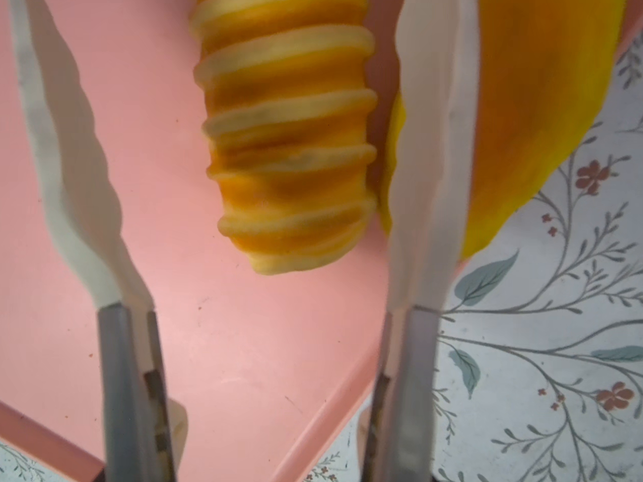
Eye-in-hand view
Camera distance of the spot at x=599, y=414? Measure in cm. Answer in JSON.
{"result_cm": 19.8}

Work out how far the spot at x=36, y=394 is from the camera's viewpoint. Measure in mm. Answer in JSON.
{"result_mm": 171}

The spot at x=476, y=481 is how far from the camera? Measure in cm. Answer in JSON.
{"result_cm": 20.3}

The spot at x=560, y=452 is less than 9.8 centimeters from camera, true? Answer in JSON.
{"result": false}

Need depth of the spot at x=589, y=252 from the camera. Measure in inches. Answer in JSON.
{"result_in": 7.0}

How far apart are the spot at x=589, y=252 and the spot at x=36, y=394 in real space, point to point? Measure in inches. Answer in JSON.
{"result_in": 11.7}

